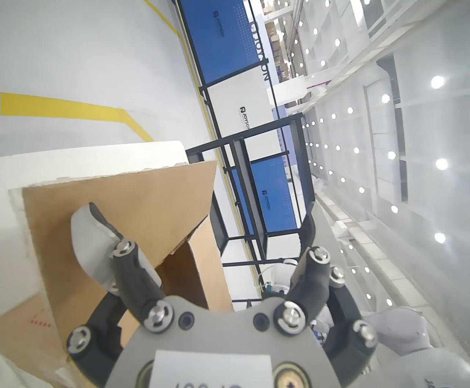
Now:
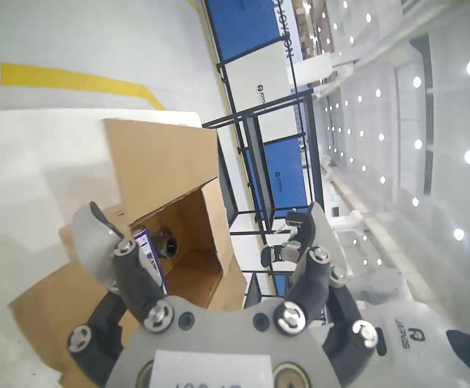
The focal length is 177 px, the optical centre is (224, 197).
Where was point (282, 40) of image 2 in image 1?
[259, 65]
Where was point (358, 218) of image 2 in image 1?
[342, 228]
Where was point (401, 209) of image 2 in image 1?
[382, 217]
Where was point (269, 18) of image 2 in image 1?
[248, 44]
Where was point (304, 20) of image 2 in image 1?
[278, 46]
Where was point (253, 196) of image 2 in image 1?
[241, 215]
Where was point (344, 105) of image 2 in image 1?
[320, 122]
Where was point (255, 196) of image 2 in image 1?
[243, 214]
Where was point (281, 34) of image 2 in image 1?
[259, 59]
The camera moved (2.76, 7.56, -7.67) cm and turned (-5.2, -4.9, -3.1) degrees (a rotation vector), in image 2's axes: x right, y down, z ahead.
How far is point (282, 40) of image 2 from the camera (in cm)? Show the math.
Same point in image 1: (259, 65)
Lens distortion: too large to triangulate
Estimated depth ≈ 236.2 cm
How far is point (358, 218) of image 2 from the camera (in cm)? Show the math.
Same point in image 1: (342, 228)
Lens distortion: small
Corrected for the turn = (342, 228) rotated by (5.2, 4.9, 3.1) degrees = (362, 220)
Parallax in x = 362 - 358 = 4 px, too small to triangulate
Estimated depth ≈ 466.3 cm
